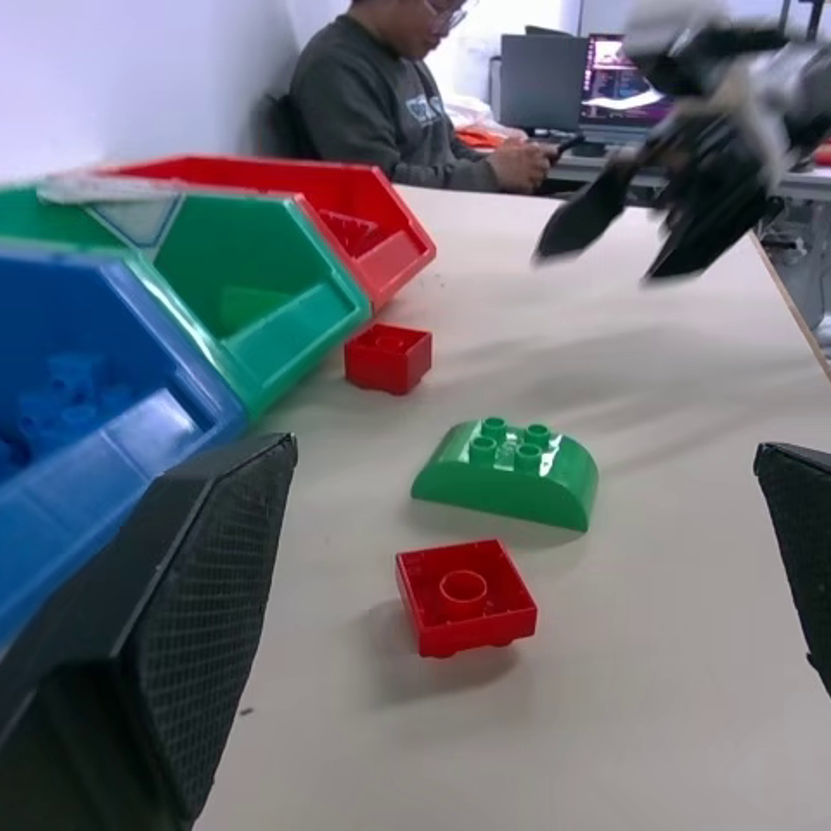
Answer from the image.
Query: Which one is farther, camera-wise: the red block at pixel <466, 596> or the green block at pixel <535, 475>?
Result: the green block
Query: How long does the green block at pixel <535, 475> measure from end to end?
Result: 59 millimetres
Query: Please report the distance between the lens and the red bin.
Result: 447 millimetres
Query: Between the red block at pixel <466, 596> and the green block at pixel <535, 475>, how far is it?
Result: 55 millimetres
